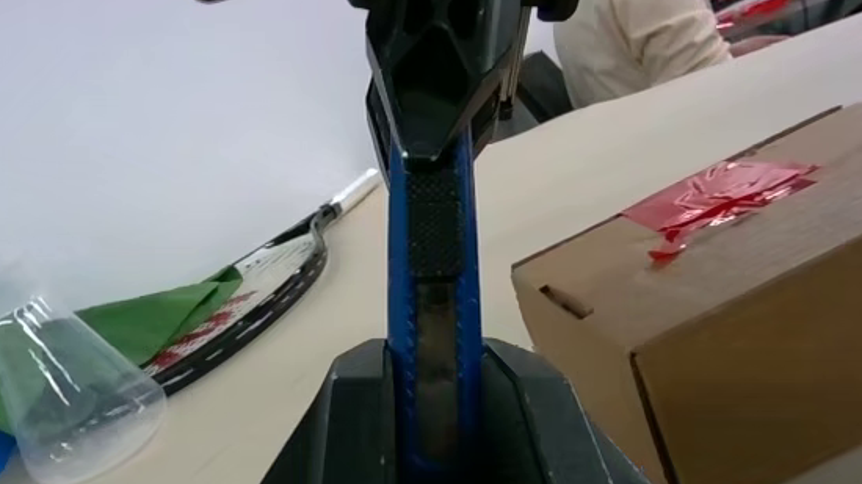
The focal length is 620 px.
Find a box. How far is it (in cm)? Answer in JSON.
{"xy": [729, 361], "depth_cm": 14.5}
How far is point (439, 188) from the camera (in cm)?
9.4
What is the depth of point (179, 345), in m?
0.508
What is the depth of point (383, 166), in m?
0.117
